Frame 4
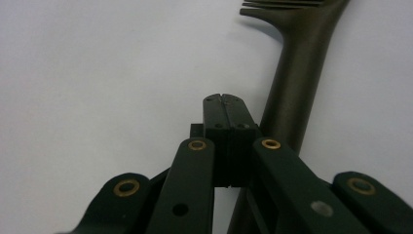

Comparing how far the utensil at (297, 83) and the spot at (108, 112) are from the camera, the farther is the spot at (108, 112).
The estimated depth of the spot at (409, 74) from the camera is 3.5 inches.
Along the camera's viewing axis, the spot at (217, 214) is 4.1 inches out.
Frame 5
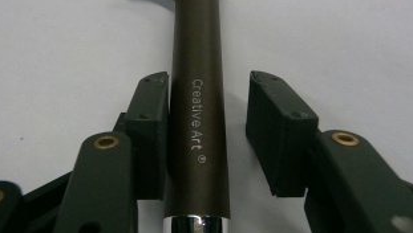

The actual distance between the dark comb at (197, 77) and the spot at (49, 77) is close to 2.6 inches.
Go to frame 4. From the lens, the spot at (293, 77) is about 3.4 inches away.
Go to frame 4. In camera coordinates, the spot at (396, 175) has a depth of 3.3 inches.
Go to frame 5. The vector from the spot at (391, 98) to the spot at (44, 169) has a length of 5.2 inches.
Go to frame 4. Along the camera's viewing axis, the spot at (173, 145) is 4.6 inches out.
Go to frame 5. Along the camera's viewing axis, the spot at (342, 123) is 4.4 inches out.
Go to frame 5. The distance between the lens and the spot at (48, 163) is 3.9 inches.
